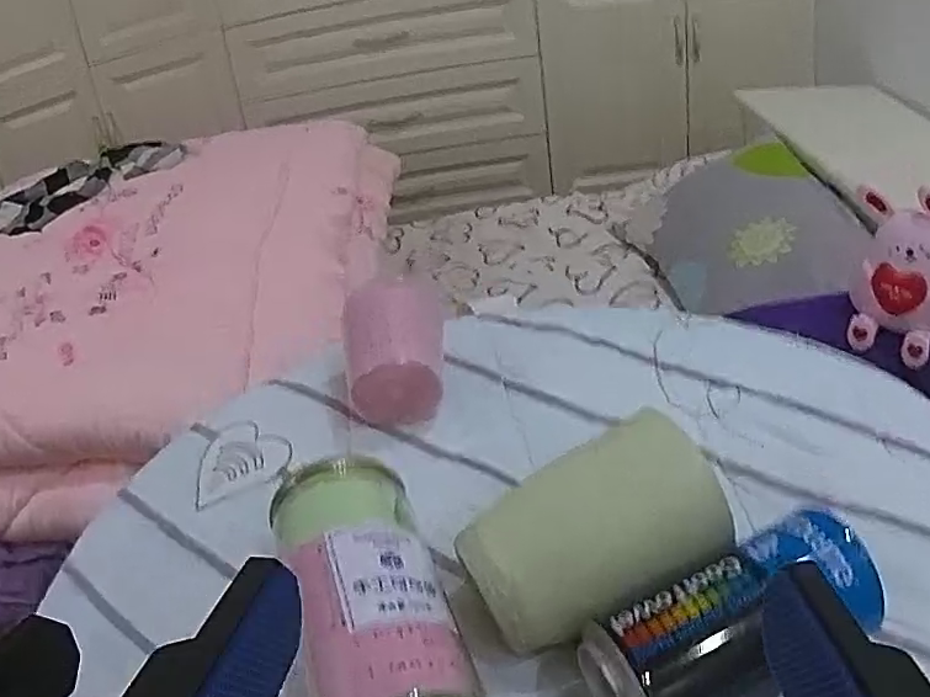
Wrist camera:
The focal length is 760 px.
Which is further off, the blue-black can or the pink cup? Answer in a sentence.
The pink cup is more distant.
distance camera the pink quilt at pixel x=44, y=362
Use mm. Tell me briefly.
822 mm or so.
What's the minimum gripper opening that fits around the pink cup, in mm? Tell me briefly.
About 57 mm across.
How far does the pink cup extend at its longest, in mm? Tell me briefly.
Best guess, 89 mm.
